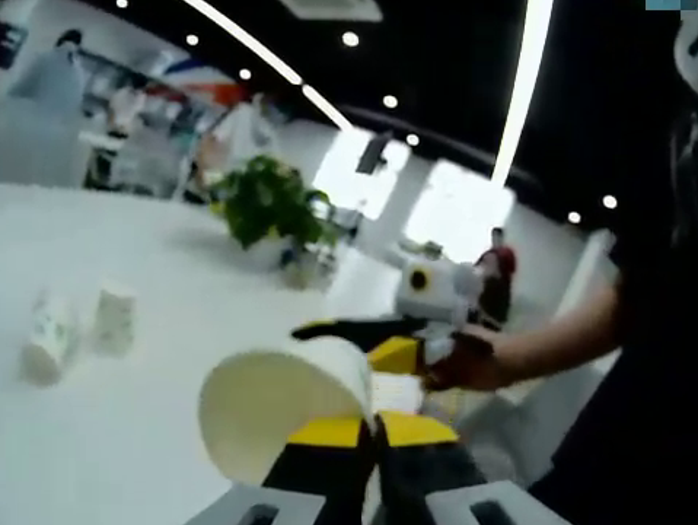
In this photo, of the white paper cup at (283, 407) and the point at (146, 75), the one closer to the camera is the white paper cup at (283, 407).
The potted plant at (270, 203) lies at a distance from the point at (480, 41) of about 2879 mm.
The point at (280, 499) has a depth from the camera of 55 mm.
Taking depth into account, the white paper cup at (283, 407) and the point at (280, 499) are 42 mm apart.
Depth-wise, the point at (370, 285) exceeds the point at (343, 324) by 976 mm.
